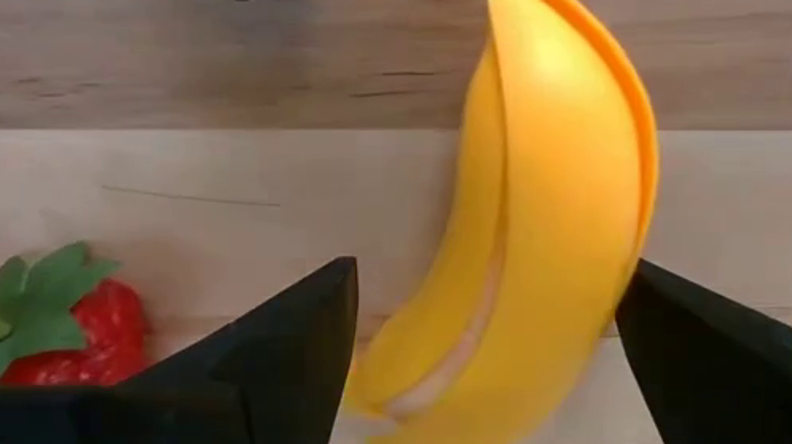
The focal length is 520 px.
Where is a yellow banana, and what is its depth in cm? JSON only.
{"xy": [521, 220], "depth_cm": 8.2}
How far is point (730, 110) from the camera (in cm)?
10.5
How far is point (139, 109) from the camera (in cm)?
10.0
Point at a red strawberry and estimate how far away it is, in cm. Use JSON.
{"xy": [61, 331], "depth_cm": 8.9}
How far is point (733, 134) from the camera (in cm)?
10.7
